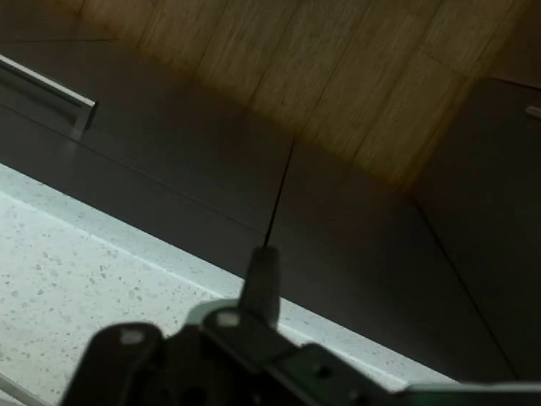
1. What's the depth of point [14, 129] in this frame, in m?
About 0.53 m.
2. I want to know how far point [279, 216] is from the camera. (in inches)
Approximately 25 in.
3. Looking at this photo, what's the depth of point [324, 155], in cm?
Depth: 116 cm.
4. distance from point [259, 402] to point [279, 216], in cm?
Approximately 54 cm.
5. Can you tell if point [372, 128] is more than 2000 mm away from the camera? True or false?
false
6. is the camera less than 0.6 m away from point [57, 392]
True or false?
true
